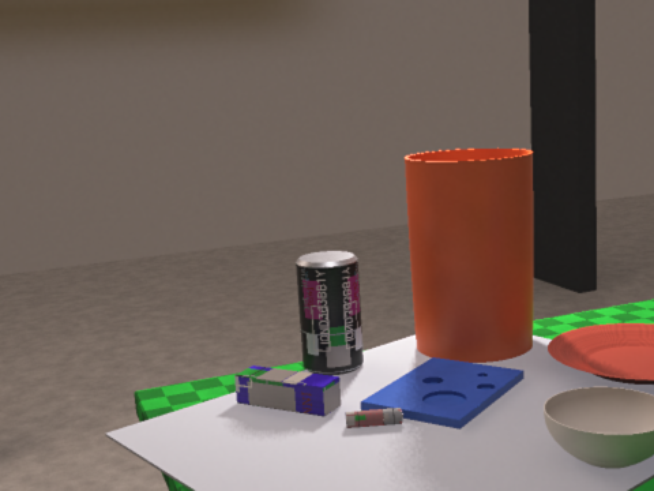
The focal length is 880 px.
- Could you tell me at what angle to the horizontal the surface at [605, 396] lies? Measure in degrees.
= 81
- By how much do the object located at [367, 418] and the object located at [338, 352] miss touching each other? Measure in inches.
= 5.2
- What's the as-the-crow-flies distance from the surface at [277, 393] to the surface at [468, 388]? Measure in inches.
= 7.2
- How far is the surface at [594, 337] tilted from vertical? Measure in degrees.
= 70
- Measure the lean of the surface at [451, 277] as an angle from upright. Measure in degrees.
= 1
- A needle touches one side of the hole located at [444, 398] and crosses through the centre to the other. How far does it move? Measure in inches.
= 1.6
